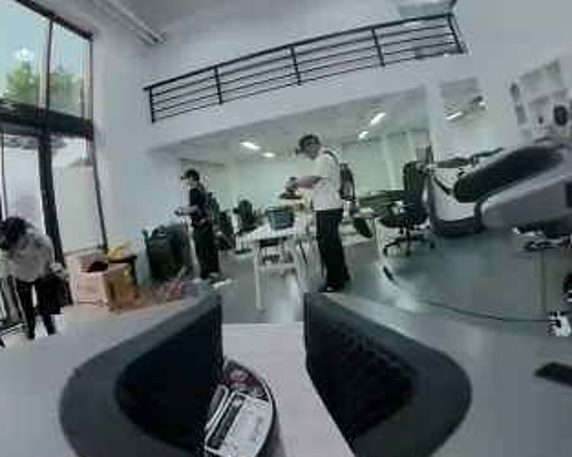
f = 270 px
> dist the panel at [242, 415] to pixel [77, 223]? [centimetres] Leave out the unit.
445
> depth check: pixel [211, 258] vs the panel at [242, 415], which is farther
pixel [211, 258]
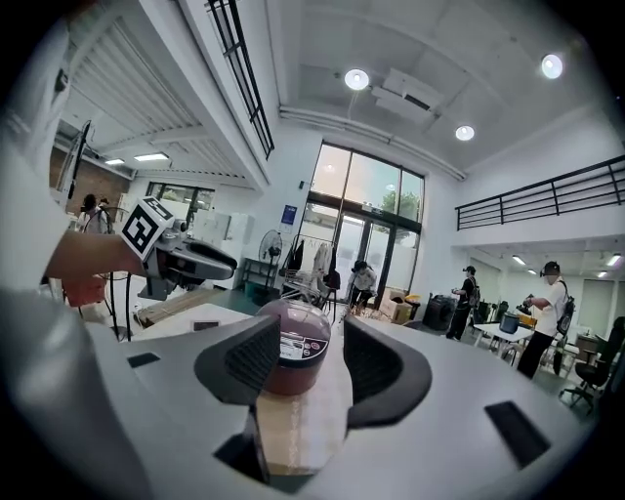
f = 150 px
> dist pixel [429, 270] to pixel [411, 124]? [centimetres] Leave out the unit.
443
> depth check: pixel [387, 207] vs pixel [192, 162], which is farther
pixel [387, 207]
